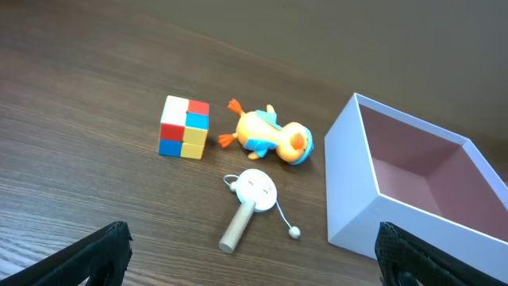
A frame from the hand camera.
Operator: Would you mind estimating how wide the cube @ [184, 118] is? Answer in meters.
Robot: 0.048 m
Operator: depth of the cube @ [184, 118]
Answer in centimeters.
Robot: 27.7 cm
